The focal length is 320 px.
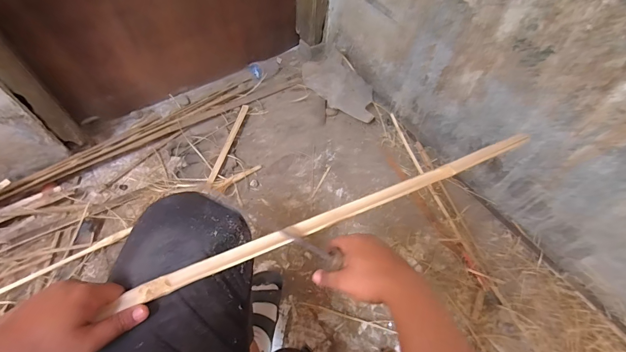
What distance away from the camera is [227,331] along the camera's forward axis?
0.405 m

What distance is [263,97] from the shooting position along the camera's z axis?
3.650 feet

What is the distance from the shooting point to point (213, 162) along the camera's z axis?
37.74 inches

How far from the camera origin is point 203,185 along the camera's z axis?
2.948ft

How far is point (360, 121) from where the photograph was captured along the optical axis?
1088mm

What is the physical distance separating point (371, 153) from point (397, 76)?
25.0cm

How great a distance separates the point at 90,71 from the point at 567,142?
117.4 cm

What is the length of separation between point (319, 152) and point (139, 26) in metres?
0.605

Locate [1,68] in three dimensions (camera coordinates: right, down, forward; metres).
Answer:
(-0.650, -0.225, 0.672)

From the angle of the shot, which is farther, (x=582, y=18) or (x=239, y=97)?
(x=239, y=97)

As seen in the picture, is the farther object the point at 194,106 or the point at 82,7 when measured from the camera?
the point at 194,106

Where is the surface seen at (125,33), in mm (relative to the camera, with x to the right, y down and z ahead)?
(-500, -381, 859)

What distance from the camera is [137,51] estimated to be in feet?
3.004

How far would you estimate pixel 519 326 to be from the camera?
738 mm

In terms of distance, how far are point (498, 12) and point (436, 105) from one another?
289mm

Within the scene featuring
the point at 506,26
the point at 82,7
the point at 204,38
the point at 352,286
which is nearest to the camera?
the point at 352,286

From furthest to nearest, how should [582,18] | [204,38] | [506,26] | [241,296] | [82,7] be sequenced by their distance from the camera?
[204,38] > [82,7] > [506,26] > [582,18] > [241,296]

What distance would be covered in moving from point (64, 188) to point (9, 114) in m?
0.218

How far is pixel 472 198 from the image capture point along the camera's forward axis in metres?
0.904

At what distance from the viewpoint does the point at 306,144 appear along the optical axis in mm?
1022

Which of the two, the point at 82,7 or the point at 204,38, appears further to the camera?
the point at 204,38

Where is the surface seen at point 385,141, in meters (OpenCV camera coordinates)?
(0.235, -0.110, 1.039)

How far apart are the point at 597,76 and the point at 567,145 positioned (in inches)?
6.03
